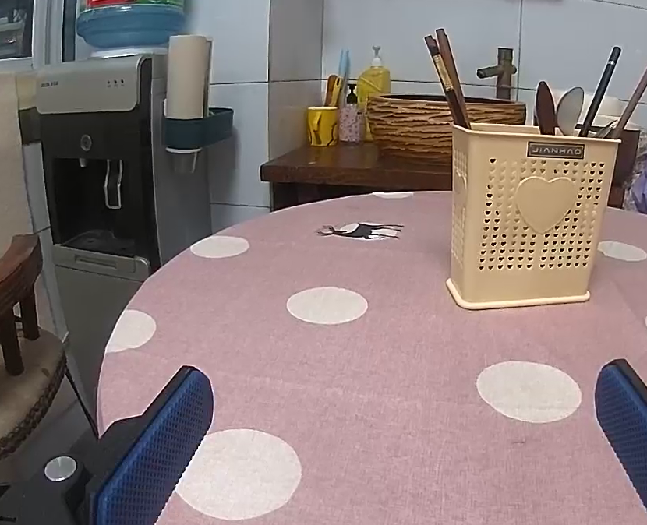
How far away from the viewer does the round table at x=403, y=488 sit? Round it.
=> About 9 in.
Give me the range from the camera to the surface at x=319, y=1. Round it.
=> Approximately 50 in.
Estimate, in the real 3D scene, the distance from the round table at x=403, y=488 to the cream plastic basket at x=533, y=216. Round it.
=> roughly 10 in
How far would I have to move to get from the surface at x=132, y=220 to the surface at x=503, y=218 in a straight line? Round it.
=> approx 32 in
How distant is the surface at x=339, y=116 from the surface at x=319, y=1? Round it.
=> About 15 in, straight-line.
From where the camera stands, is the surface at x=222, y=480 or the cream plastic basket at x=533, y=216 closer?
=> The surface at x=222, y=480 is closest.
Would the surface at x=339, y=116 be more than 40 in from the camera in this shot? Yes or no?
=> yes
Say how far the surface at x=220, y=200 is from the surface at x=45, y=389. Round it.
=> It comes to 30 in.
